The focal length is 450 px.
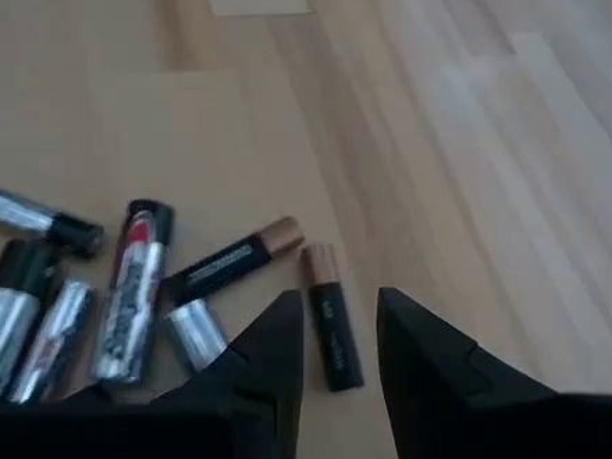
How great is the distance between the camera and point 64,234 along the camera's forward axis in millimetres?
120

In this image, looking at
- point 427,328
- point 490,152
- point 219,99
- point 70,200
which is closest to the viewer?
point 427,328

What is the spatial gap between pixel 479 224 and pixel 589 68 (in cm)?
12.1

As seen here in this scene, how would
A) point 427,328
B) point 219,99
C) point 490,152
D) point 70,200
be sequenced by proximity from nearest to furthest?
point 427,328
point 70,200
point 219,99
point 490,152

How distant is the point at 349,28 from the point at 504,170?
87 mm

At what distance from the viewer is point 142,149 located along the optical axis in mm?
146

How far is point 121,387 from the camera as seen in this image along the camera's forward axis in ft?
0.370

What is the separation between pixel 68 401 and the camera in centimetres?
10.2

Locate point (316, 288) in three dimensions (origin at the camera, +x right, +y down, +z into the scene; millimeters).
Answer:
(3, 17, 135)

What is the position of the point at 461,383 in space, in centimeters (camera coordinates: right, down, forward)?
(2.1, 2.1, 6.4)

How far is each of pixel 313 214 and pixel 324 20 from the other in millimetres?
93

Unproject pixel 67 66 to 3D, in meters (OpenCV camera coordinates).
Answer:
(-0.081, -0.056, 0.151)

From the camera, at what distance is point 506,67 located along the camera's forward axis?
0.210 m

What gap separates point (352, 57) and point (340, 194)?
65 millimetres

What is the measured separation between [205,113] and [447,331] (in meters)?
0.113

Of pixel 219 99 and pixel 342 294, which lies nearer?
pixel 342 294

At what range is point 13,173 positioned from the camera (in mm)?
131

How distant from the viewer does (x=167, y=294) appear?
0.419 feet

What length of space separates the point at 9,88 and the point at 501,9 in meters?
0.220

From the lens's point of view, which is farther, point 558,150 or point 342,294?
point 558,150

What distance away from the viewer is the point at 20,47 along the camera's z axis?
148mm

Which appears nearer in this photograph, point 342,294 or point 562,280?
point 342,294

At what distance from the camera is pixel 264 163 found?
0.510 feet
